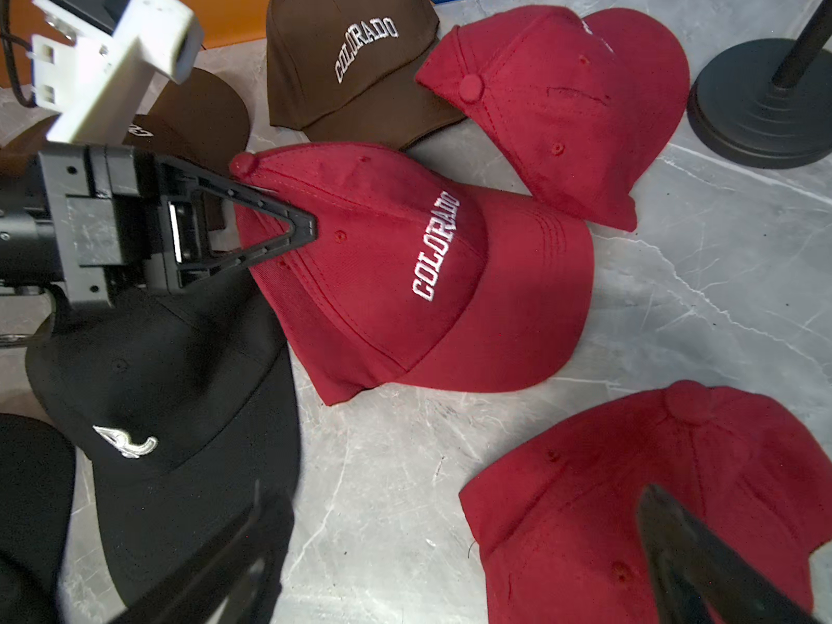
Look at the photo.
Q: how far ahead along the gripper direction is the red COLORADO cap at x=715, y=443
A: about 3 centimetres
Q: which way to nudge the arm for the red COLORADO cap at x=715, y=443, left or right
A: right
